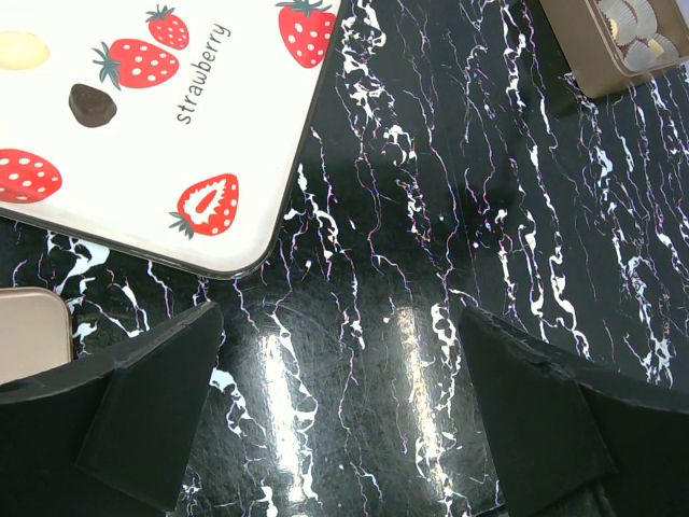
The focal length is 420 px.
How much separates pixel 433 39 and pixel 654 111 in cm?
38.8

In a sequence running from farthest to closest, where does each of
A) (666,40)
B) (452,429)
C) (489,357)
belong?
1. (666,40)
2. (452,429)
3. (489,357)

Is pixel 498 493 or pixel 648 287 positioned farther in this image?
pixel 648 287

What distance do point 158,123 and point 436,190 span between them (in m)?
0.27

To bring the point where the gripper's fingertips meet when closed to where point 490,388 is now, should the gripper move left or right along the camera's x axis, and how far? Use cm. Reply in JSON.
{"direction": "right", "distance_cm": 4.3}

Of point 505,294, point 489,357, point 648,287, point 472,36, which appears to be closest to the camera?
point 489,357

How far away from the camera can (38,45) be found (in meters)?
0.32

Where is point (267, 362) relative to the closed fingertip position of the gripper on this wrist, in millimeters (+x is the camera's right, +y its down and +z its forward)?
(-63, 64, 199)

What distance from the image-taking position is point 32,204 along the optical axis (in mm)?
302

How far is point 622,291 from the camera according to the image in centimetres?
52.3

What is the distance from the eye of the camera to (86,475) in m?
0.07

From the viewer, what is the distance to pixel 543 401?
0.09 metres

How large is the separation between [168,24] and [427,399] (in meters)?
0.41

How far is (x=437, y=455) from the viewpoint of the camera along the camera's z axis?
1.276 ft

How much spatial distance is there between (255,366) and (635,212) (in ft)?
1.76

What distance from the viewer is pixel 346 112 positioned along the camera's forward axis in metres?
0.42

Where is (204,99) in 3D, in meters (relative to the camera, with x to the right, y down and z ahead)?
(-0.125, -0.143, 0.366)

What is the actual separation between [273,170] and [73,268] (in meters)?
0.18

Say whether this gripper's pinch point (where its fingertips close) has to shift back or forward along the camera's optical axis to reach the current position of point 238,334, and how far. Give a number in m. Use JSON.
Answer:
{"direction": "forward", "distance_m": 0.194}

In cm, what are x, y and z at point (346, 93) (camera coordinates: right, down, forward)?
(0.0, -17.2, 42.6)

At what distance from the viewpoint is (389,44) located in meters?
0.46

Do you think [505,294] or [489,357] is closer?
[489,357]

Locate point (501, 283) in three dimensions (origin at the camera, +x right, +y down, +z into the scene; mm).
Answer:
(168, 23, 454)

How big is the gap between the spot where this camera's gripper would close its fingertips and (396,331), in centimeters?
25.7

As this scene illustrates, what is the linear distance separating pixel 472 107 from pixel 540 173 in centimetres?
11.9

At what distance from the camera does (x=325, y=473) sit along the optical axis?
349 mm

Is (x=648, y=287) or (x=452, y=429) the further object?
(x=648, y=287)
